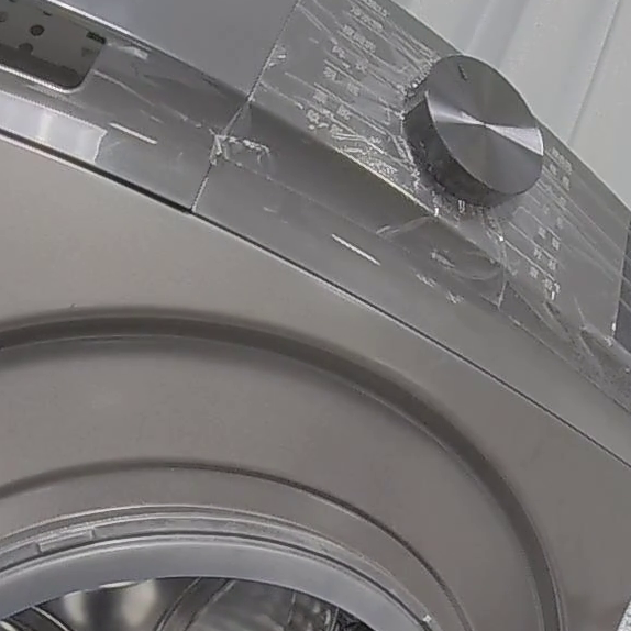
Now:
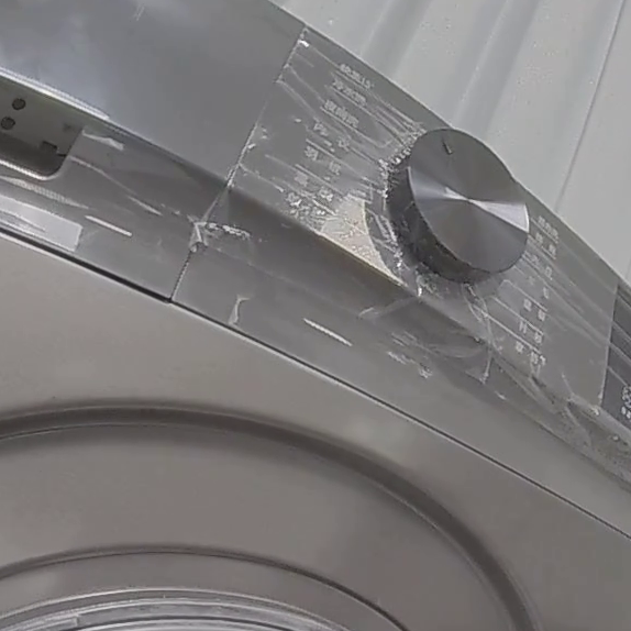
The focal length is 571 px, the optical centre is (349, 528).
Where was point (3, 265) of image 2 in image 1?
[24, 175]
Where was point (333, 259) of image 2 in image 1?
[352, 177]
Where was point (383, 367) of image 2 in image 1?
[399, 286]
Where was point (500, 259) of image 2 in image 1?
[516, 183]
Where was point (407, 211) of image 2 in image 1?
[424, 132]
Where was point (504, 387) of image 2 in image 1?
[518, 312]
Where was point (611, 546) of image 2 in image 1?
[623, 482]
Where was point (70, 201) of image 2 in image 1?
[94, 110]
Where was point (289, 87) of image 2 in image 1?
[308, 11]
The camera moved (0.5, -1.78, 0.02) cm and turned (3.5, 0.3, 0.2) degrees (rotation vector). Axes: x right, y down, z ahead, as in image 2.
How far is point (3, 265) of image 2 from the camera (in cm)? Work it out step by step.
Match in image 1: (24, 175)
Lens distortion: too large to triangulate
Depth ≈ 14.3 cm
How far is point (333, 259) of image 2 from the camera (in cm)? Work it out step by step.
Match in image 1: (352, 177)
Lens distortion: too large to triangulate
Depth ≈ 18.3 cm
